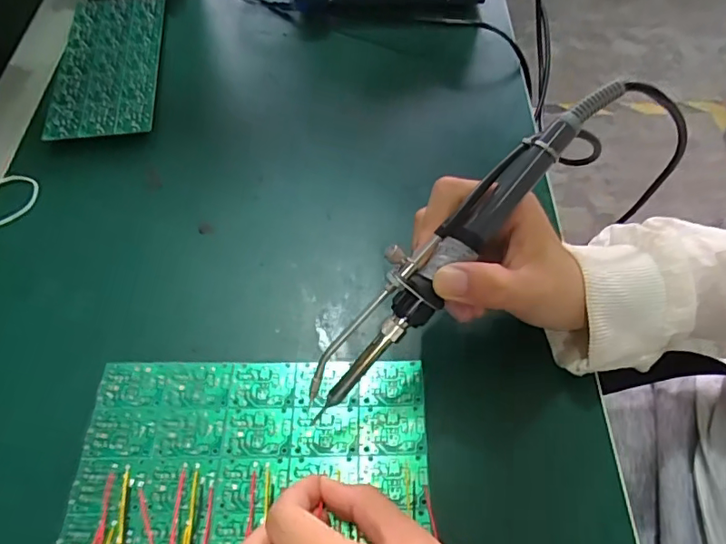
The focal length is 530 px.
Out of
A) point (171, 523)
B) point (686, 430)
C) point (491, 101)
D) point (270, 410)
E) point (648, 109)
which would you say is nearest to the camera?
point (171, 523)

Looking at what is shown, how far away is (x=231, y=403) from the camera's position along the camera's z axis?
28.8cm

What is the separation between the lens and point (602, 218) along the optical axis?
1250 mm

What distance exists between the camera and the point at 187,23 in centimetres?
50.1

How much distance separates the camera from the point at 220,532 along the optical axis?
10.02 inches

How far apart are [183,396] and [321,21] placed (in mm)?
352

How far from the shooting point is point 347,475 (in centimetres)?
26.7

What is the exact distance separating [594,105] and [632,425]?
280 mm

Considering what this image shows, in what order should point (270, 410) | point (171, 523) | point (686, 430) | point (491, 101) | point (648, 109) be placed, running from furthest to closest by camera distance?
point (648, 109) → point (491, 101) → point (686, 430) → point (270, 410) → point (171, 523)

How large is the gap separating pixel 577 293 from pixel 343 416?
0.455ft

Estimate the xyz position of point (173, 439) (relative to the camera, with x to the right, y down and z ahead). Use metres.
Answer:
(-0.097, 0.086, 0.278)

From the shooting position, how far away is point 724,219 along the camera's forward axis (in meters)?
1.264

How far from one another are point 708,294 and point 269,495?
268 millimetres

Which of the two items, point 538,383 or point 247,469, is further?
point 538,383

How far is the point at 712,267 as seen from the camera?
0.982 ft

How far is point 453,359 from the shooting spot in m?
0.323

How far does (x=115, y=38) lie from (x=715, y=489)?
0.576 m

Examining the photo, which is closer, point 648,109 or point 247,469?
point 247,469

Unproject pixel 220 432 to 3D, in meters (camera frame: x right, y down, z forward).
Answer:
(-0.073, 0.083, 0.279)

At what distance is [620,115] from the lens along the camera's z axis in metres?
1.406

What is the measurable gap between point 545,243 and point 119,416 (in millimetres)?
238

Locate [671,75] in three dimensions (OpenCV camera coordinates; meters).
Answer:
(0.921, -0.586, 1.561)

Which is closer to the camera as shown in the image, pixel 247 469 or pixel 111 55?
pixel 247 469
